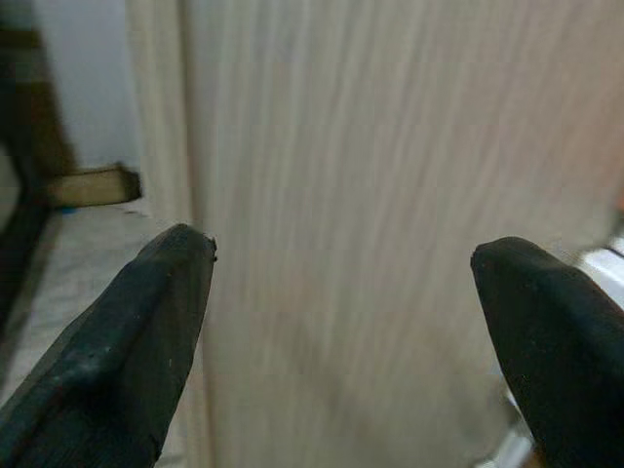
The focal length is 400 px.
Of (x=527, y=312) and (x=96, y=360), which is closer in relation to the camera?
(x=96, y=360)

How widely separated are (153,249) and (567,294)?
0.258ft

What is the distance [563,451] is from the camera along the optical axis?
6.8 cm

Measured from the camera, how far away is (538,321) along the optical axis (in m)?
0.073

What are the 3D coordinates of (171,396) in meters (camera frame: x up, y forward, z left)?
(-0.032, 0.075, 0.027)

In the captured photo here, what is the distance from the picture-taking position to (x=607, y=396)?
5.9 cm

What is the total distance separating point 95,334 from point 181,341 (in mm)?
23

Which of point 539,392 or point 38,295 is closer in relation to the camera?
point 539,392

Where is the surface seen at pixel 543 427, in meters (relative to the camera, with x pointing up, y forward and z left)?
(-0.037, 0.073, -0.043)

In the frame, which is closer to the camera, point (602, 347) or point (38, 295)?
point (602, 347)

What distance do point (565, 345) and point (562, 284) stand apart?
1.1 centimetres

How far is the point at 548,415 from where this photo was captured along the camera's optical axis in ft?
0.235

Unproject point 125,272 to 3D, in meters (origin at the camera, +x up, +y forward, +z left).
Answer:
(-0.008, 0.072, 0.034)

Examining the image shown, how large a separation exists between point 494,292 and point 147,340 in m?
0.072

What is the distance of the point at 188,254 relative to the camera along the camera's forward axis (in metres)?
0.081

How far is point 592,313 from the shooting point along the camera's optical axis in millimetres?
64

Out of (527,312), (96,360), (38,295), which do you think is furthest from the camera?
(38,295)

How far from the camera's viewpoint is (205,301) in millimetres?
97

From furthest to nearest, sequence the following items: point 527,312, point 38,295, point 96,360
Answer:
point 38,295 → point 527,312 → point 96,360

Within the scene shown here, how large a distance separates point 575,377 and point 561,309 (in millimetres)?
11

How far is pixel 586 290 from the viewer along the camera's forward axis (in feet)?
0.225

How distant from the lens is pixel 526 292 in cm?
7.6
